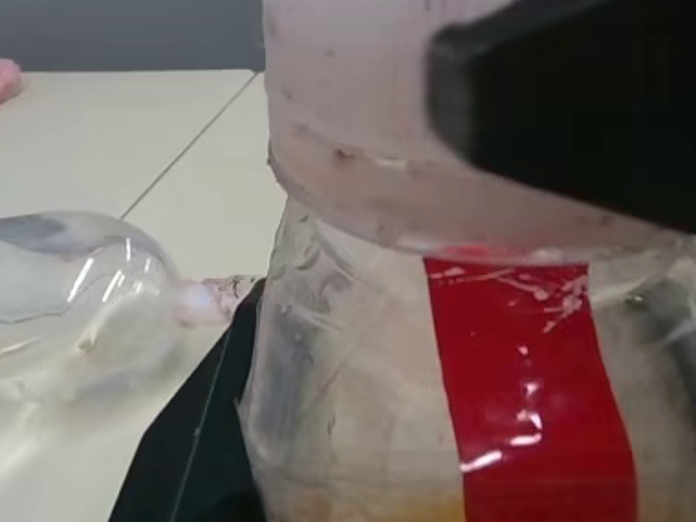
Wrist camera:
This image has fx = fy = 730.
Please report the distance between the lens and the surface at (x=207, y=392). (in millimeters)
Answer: About 69 mm.
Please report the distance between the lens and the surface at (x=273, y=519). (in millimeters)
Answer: About 62 mm.
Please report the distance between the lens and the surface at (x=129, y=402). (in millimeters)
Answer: About 274 mm.
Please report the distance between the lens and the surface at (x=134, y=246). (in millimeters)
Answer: About 278 mm.
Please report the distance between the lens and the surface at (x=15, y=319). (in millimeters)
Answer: About 274 mm.
